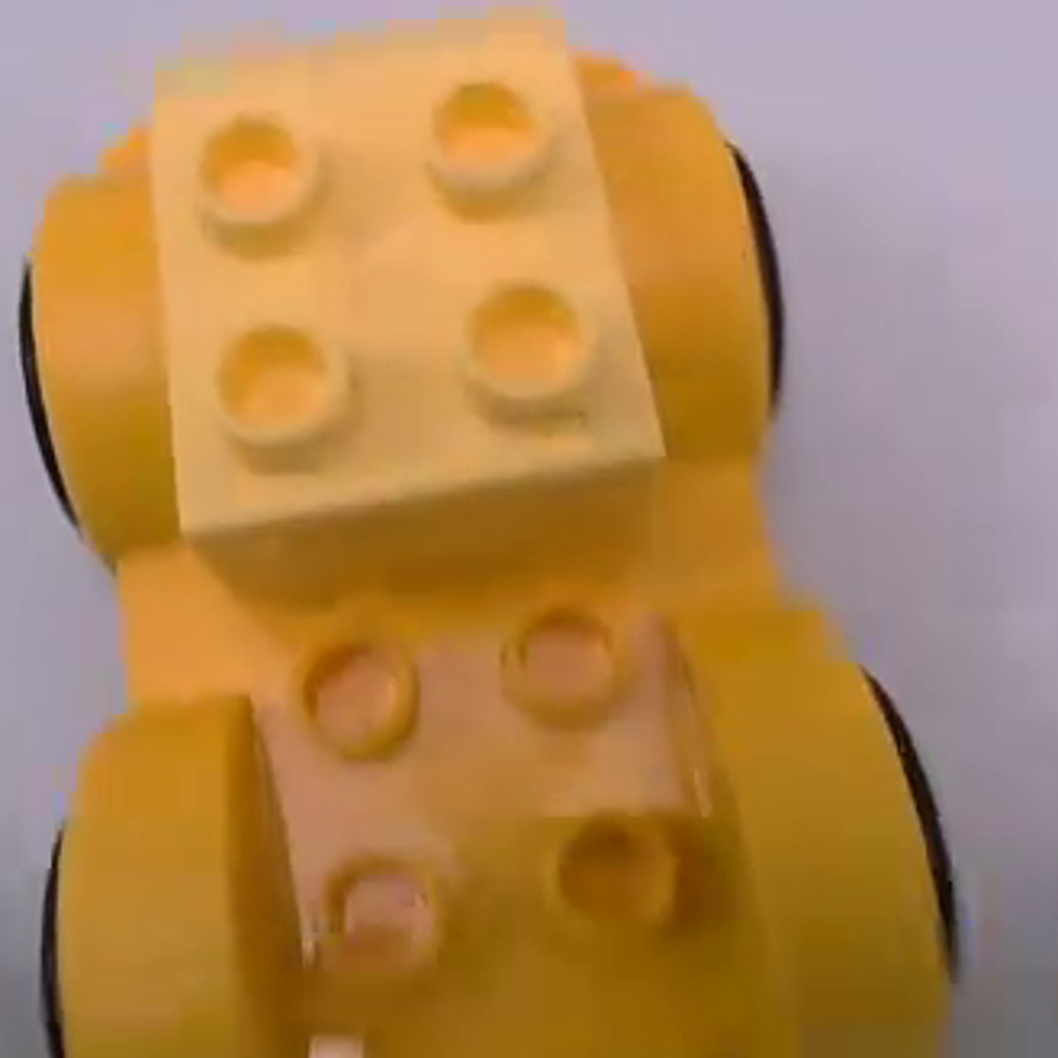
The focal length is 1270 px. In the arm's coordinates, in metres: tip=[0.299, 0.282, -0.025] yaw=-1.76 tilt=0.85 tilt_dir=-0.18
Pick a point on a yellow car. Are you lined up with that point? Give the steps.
Yellow car: at (458, 545)
Where the gripper would land if lowered straight down: (501, 933)
Offset right in the picture ≈ -0.002 m
Offset up in the picture ≈ 0.026 m
Picture right, in the arm's axes = (cos(yaw), sin(yaw)) = (cos(-1.76), sin(-1.76)) = (-0.188, -0.982)
Picture up, in the arm's axes = (-sin(yaw), cos(yaw)) = (0.982, -0.188)
Move = offset right × picture right + offset up × picture up = -0.002 × (-0.188, -0.982) + 0.026 × (0.982, -0.188) = (0.026, -0.003) m
New position = tip + move = (0.299, 0.282) + (0.026, -0.003) = (0.325, 0.279) m
Length of the move = √(0.026² + (-0.003)²) = 0.026 m
Lined up (within 0.02 m)? 0.026 ≥ 0.02, so no
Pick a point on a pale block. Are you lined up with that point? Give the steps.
Pale block: at (406, 262)
Where the gripper would land if lowered straight down: (501, 933)
Offset right in the picture ≈ -0.005 m
Offset up in the picture ≈ 0.044 m
Picture right, in the arm's axes = (cos(yaw), sin(yaw)) = (cos(-1.76), sin(-1.76)) = (-0.188, -0.982)
Picture up, in the arm's axes = (-sin(yaw), cos(yaw)) = (0.982, -0.188)
Move = offset right × picture right + offset up × picture up = -0.005 × (-0.188, -0.982) + 0.044 × (0.982, -0.188) = (0.044, -0.003) m
New position = tip + move = (0.299, 0.282) + (0.044, -0.003) = (0.343, 0.279) m
Length of the move = √(0.044² + (-0.003)²) = 0.044 m
Lined up (within 0.02 m)? 0.044 ≥ 0.02, so no
